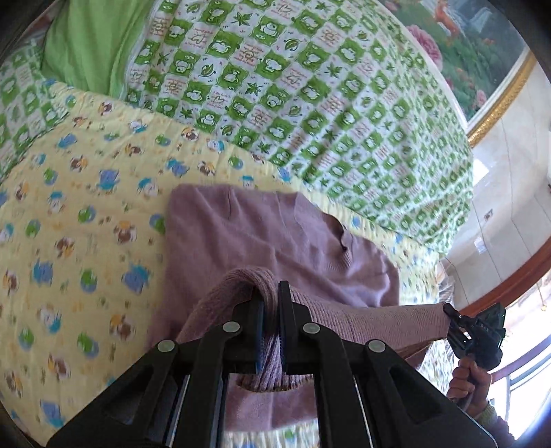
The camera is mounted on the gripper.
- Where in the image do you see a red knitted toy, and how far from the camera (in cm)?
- The camera can't see the red knitted toy from here.
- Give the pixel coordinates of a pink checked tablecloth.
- I can't find the pink checked tablecloth in this picture.
